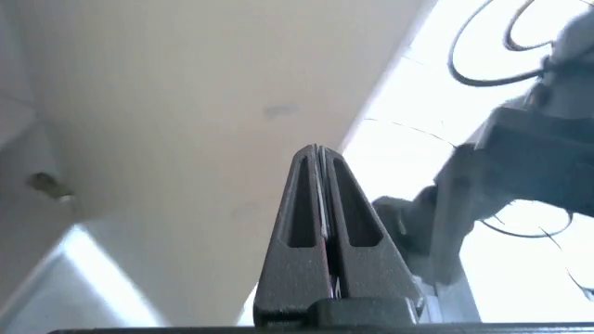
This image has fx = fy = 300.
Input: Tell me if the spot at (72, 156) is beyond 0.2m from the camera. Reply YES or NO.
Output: YES
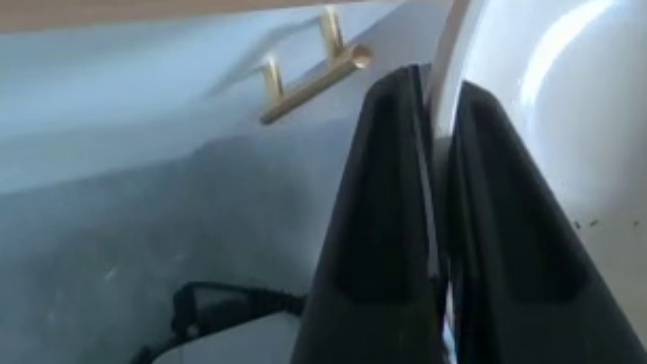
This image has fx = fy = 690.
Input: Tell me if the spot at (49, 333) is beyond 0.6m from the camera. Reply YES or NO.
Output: YES
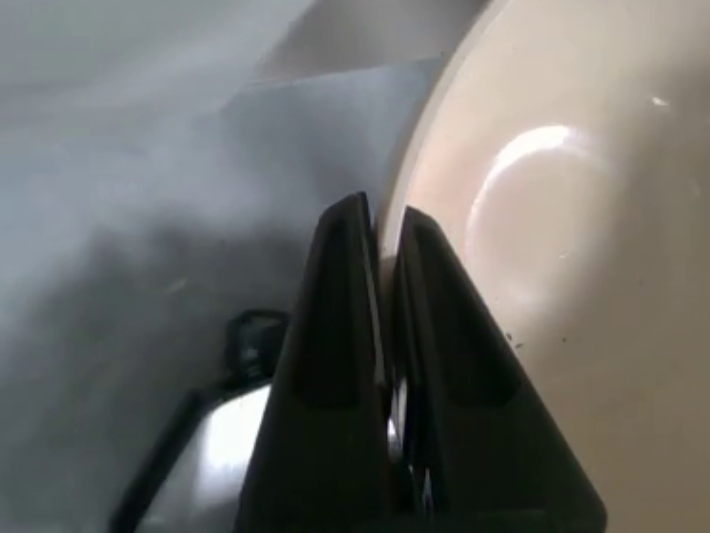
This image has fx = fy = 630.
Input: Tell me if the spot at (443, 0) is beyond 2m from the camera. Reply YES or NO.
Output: NO
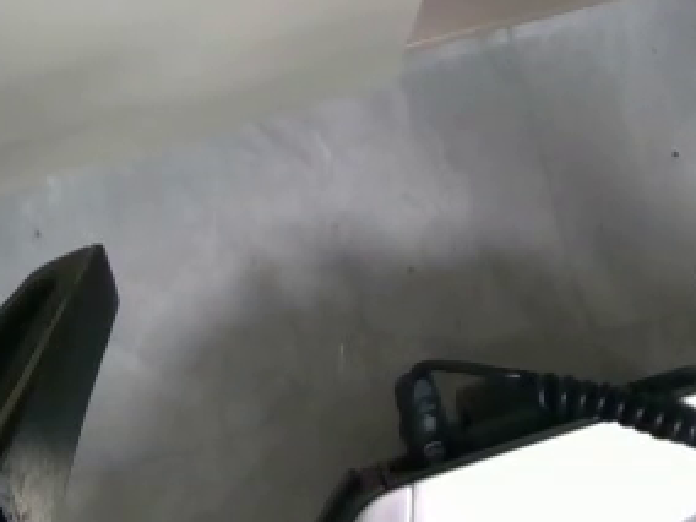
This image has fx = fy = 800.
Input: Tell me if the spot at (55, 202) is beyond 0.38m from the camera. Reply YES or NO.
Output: YES
